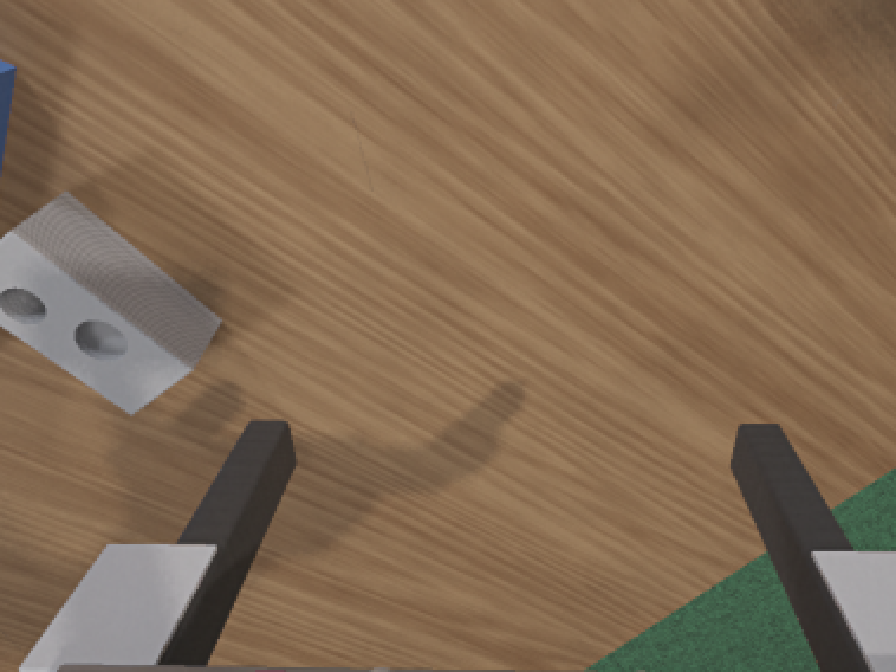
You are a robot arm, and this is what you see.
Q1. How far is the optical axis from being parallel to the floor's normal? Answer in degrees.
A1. 35°

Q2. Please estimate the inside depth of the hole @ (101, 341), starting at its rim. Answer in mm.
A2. 4 millimetres

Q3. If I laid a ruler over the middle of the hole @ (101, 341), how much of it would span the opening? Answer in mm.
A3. 17 millimetres

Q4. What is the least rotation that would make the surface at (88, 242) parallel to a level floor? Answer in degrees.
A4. 90°

